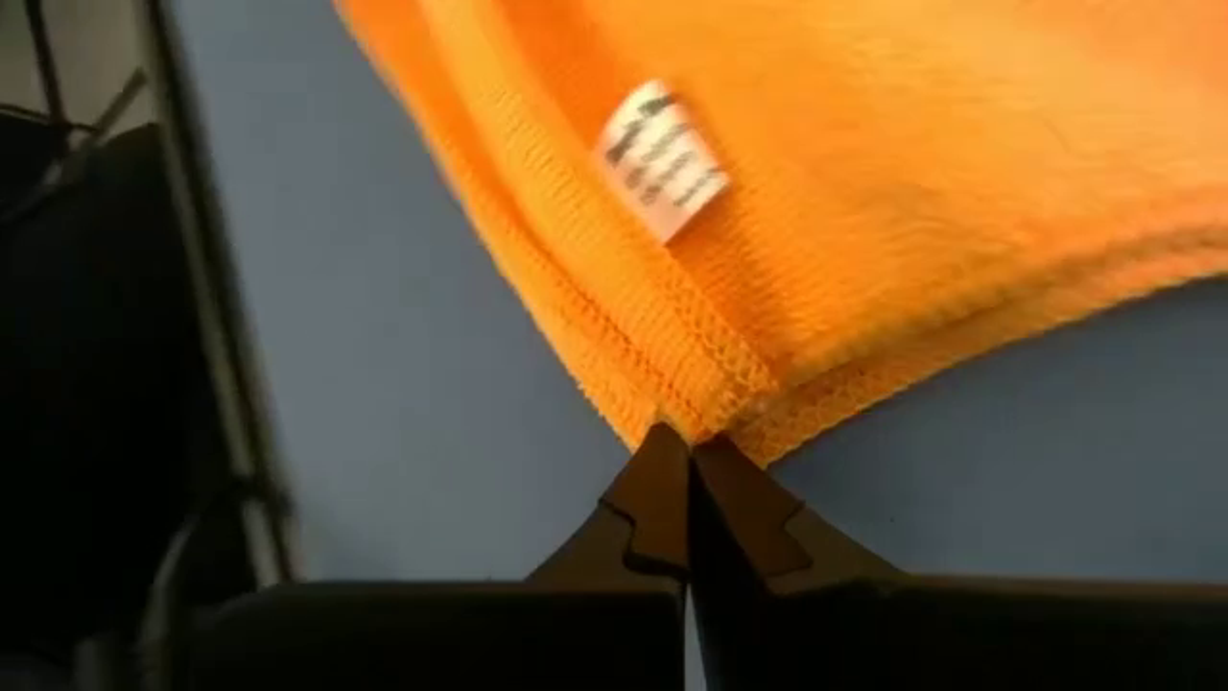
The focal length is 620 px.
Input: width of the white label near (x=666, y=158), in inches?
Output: 0.6 in
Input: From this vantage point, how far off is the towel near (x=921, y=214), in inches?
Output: 3.6 in
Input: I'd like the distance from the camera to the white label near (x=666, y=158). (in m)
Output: 0.104 m
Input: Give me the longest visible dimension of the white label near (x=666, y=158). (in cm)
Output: 2.3 cm
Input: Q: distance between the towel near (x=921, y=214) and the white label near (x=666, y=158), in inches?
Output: 1.6 in
